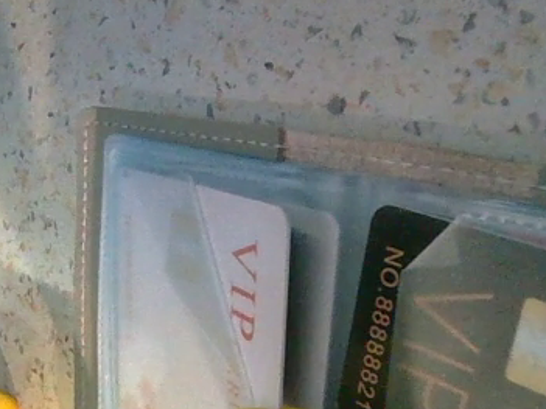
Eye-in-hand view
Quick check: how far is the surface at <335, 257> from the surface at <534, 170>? Approximately 36 millimetres.
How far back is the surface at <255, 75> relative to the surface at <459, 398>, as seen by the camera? By about 25 millimetres.
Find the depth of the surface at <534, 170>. 84 millimetres.
